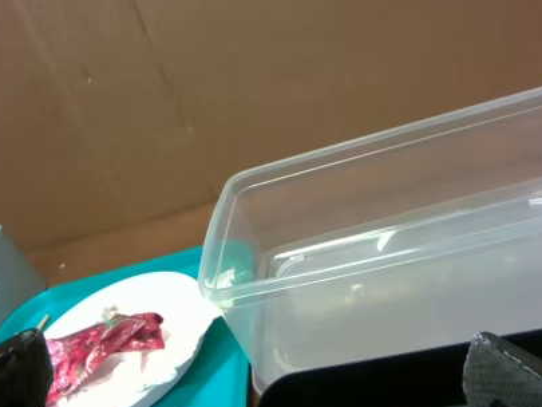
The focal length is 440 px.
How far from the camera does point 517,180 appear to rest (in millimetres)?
418

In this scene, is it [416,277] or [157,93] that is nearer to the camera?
[416,277]

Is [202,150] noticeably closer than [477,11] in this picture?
No

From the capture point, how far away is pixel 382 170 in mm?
418

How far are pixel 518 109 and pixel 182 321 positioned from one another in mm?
357

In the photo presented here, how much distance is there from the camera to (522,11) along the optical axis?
530mm

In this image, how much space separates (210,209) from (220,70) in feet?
0.653

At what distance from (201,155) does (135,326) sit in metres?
0.314

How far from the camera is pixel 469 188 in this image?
1.394 feet

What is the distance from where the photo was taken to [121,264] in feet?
1.887

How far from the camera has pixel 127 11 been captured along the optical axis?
53.4 centimetres

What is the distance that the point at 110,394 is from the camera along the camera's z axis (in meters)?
0.357

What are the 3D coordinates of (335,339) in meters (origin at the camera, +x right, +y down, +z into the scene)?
(0.040, 0.086, 0.278)

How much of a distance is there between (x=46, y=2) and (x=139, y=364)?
0.458 metres

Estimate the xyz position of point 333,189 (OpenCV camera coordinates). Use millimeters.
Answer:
(61, -14, 426)

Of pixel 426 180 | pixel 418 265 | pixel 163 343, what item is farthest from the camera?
pixel 426 180

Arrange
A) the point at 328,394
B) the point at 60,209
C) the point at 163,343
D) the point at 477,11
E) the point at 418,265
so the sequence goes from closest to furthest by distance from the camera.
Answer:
1. the point at 418,265
2. the point at 328,394
3. the point at 163,343
4. the point at 477,11
5. the point at 60,209

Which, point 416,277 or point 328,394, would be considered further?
point 328,394

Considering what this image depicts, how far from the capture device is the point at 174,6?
1.742ft

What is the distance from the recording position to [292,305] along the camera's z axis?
0.267m

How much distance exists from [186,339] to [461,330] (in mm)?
214

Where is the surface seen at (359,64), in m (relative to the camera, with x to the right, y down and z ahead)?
(0.114, -0.180, 0.564)

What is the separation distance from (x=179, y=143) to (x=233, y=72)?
0.128 metres
